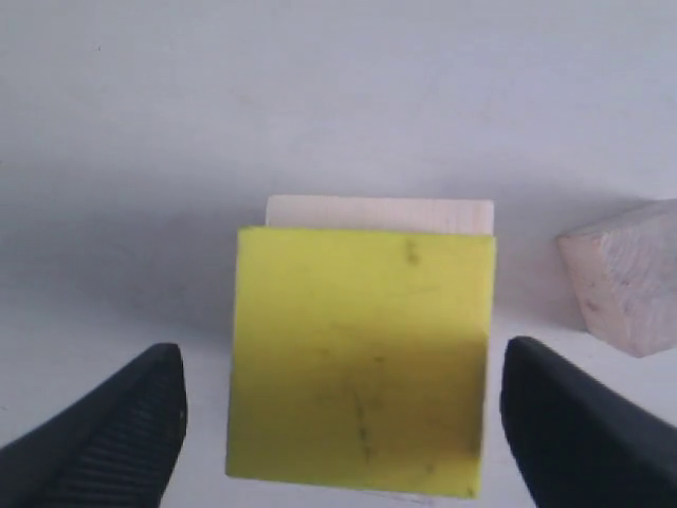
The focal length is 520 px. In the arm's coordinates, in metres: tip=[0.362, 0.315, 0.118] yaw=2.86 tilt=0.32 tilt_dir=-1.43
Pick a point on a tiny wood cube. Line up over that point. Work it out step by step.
Tiny wood cube: at (619, 258)
Where the gripper would land: (343, 378)
Error right in the picture ~ 0.095 m
Error up in the picture ~ 0.021 m
Picture right, in the arm's axes = (cos(yaw), sin(yaw)) = (cos(2.86), sin(2.86)) = (-0.961, 0.278)
Picture up, in the arm's axes = (-sin(yaw), cos(yaw)) = (-0.278, -0.961)
Move = error right * picture right + error up * picture up = 0.095 * (-0.961, 0.278) + 0.021 * (-0.278, -0.961) = (-0.097, 0.006) m
Target = tip + move = (0.362, 0.315) + (-0.097, 0.006) = (0.265, 0.321) m
Distance to move = sqrt((-0.097)**2 + 0.006**2) = 0.097 m
Already lined up (within 0.02 m)? 0.097 >= 0.02, so no
